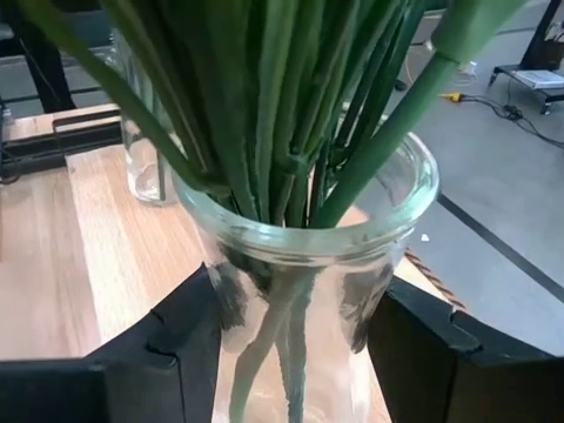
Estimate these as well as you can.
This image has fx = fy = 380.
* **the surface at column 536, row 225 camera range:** 180.9 centimetres
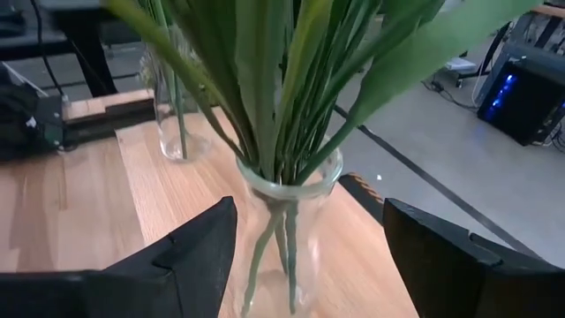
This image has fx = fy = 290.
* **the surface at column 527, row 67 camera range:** 203.7 centimetres
